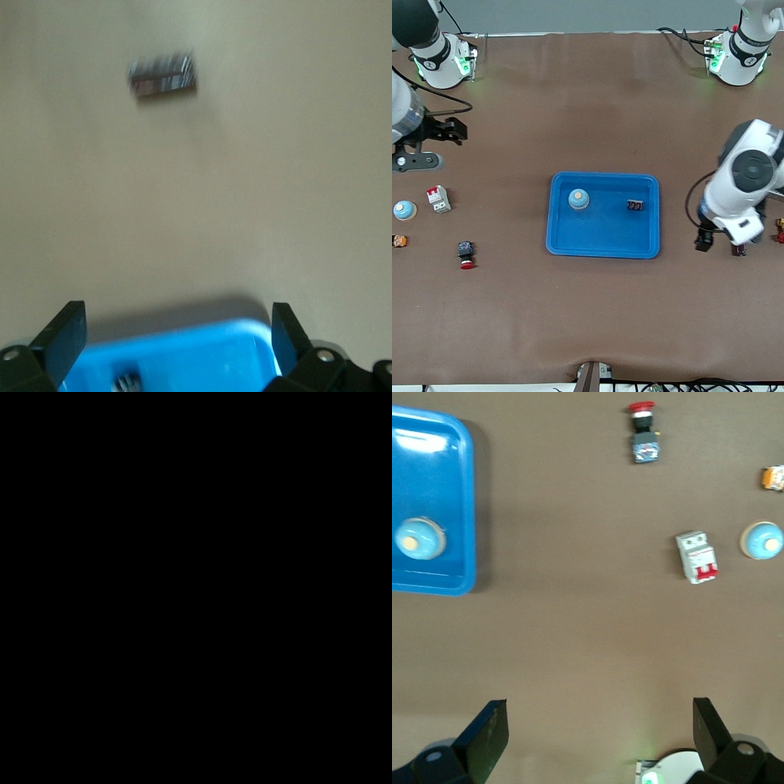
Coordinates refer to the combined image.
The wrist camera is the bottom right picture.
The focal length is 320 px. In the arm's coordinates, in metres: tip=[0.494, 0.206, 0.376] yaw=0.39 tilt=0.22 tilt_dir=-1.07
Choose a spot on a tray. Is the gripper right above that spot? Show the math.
Tray: pixel (467, 514)
Spot straight below the gripper: (606, 549)
Offset right in the picture: about -0.204 m
Offset up in the picture: about 0.062 m
Picture right, in the arm's axes = (cos(yaw), sin(yaw)) = (cos(0.39), sin(0.39)) = (0.925, 0.380)
Picture up, in the arm's axes = (-sin(yaw), cos(yaw)) = (-0.380, 0.925)
Move = offset right * picture right + offset up * picture up = -0.204 * (0.925, 0.380) + 0.062 * (-0.380, 0.925) = (-0.212, -0.020) m
New position = tip + move = (0.494, 0.206) + (-0.212, -0.020) = (0.282, 0.186) m
Distance to move = sqrt((-0.212)^2 + (-0.020)^2) = 0.213 m
Lined up (within 0.02 m)? 0.213 >= 0.02, so no
